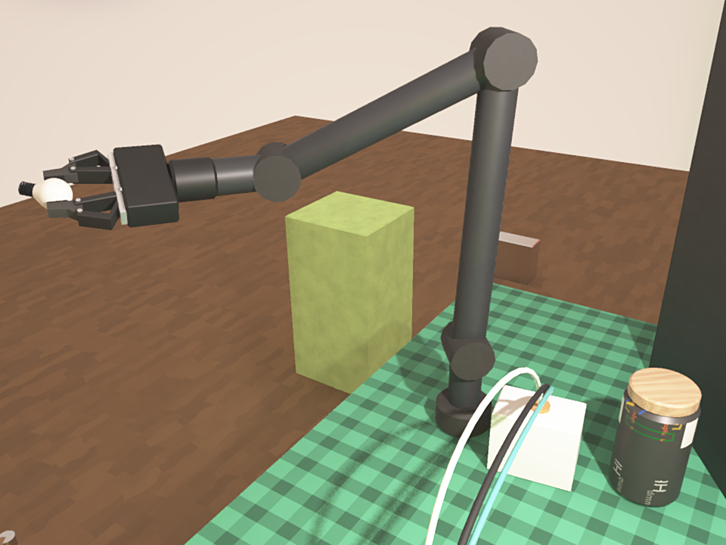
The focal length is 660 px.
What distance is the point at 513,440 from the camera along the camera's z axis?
0.722 meters

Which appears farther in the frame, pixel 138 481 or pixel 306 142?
pixel 138 481

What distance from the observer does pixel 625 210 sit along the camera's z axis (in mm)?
4136

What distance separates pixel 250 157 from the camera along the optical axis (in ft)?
2.336

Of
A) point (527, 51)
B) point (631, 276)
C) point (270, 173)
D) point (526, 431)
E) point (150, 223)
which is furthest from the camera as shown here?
point (631, 276)

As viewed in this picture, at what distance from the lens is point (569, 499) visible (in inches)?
27.97

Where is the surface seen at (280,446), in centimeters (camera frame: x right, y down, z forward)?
(-27.3, 58.1, 220.7)

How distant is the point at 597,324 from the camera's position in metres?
1.040

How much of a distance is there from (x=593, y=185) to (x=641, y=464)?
4174 mm

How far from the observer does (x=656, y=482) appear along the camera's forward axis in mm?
679

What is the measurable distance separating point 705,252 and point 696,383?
153 mm

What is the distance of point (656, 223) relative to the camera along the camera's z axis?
392.6cm

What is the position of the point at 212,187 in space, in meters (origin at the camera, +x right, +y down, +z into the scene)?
(-0.156, -0.088, 0.688)

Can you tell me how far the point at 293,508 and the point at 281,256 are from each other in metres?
2.925

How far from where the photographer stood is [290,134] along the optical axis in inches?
235.20

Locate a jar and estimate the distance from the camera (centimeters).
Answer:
(654, 436), 65.8 centimeters

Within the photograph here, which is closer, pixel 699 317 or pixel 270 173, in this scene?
pixel 270 173

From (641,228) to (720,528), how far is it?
347.3 centimetres
